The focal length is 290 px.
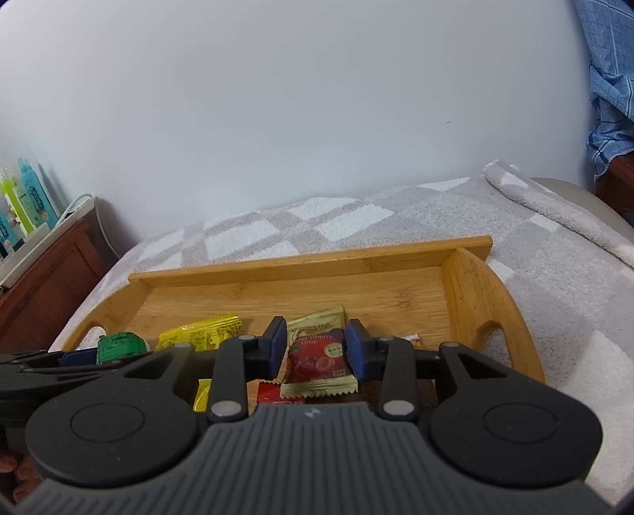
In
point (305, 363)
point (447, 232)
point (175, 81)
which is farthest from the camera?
point (175, 81)

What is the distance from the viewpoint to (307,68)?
13.78 inches

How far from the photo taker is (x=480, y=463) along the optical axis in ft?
0.12

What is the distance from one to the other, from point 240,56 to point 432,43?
266mm

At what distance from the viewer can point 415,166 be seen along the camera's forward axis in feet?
1.35

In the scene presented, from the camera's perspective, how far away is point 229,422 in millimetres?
54

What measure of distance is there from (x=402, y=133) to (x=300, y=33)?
20.2cm

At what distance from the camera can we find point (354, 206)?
0.38 meters

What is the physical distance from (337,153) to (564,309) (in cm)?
35.8

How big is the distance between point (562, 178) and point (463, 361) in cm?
49.3

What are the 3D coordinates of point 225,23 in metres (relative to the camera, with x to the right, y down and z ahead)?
(-0.126, -0.326, 0.314)

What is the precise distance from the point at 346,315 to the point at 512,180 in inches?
10.84

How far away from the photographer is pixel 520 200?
27.4 centimetres

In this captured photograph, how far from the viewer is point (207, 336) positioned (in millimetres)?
194

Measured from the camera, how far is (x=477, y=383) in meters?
0.06

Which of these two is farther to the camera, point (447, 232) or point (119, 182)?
point (119, 182)

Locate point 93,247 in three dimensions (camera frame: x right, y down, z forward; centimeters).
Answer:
(-45.9, -1.0, 49.1)

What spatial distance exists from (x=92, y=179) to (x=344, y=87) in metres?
0.56

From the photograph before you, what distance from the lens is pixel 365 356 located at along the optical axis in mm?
97

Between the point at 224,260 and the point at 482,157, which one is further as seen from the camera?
the point at 482,157

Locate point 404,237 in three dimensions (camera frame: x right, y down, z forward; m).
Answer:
(0.090, -0.014, 0.283)

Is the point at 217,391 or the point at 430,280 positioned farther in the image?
the point at 430,280

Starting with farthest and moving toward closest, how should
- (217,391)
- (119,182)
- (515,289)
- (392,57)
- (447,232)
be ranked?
(119,182) > (392,57) > (447,232) > (515,289) > (217,391)
